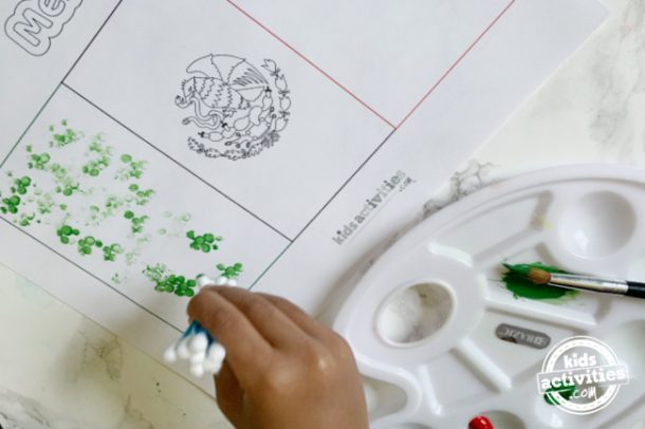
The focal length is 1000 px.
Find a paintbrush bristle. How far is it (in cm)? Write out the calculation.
Location: (530, 273)
Opposite edges: (502, 264), (550, 279)
Size in the image = √((550 - 502)² + (279 - 264)²) = 50 px
Real size ≈ 2.1 cm
Distance from the camera = focal length · real size / size in the image = 1000 · 2.1 / 50 = 42.0 cm
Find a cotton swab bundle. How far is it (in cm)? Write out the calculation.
Location: (200, 341)
Opposite edges: (191, 373), (218, 278)
Size in the image = √((218 - 191)² + (373 - 278)²) = 99 px
Real size ≈ 3.7 cm
Distance from the camera = focal length · real size / size in the image = 1000 · 3.7 / 99 = 37.4 cm
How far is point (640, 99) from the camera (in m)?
0.43
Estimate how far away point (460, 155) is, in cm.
42.4
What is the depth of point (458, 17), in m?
0.41
